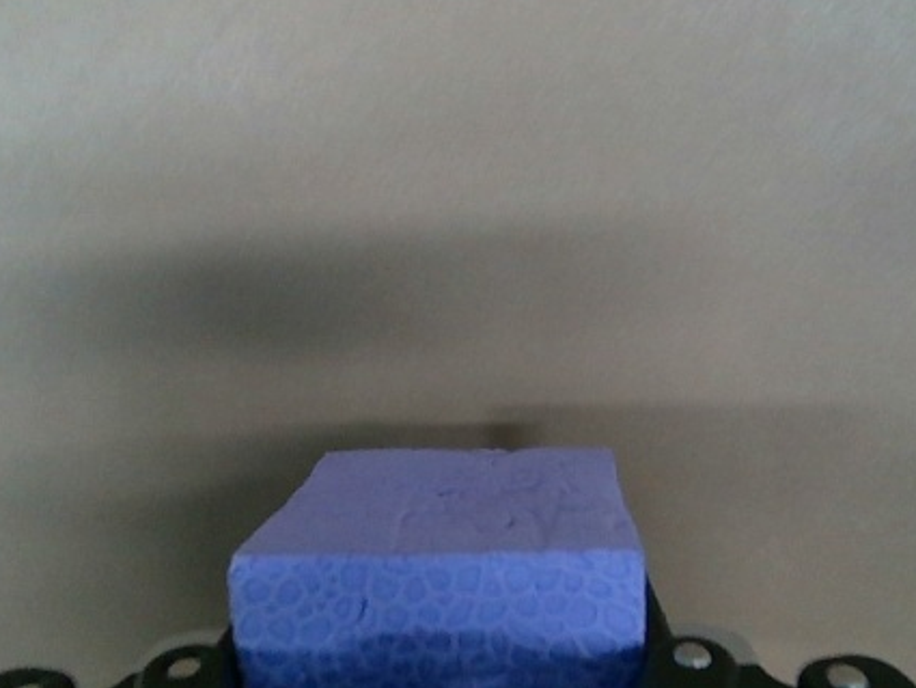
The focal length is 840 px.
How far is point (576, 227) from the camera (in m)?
0.202
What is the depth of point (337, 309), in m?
0.216
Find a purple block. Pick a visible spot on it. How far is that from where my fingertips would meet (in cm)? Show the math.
Where the fingertips would meet: pixel (461, 576), depth: about 16.4 cm
Purple block: pixel (436, 602), depth: about 11.6 cm
Forward = object depth - fingertip depth = 11.6 - 16.4 = -4.8 cm
Right of the fingertips: about 0.0 cm
Down from the fingertips: about -1.4 cm
Straight-line distance = sqrt(forward^2 + right^2 + down^2) = sqrt((-4.8)^2 + 0.0^2 + (-1.4)^2) = 5.0 cm
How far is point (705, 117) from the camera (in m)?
0.193
